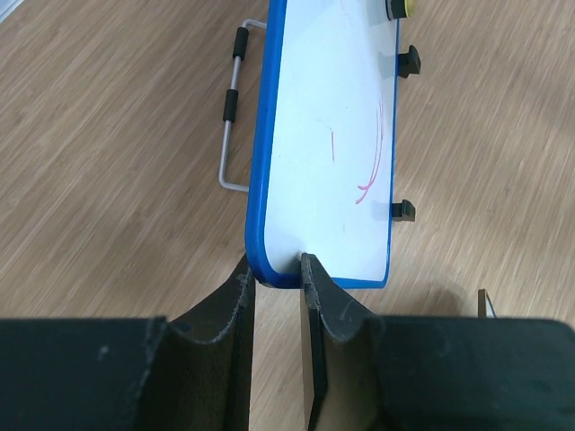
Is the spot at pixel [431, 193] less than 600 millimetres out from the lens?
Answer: yes
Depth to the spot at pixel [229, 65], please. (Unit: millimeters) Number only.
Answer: 303
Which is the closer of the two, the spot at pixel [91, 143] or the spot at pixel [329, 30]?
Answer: spot at pixel [329, 30]
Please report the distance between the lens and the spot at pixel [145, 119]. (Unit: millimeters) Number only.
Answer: 277
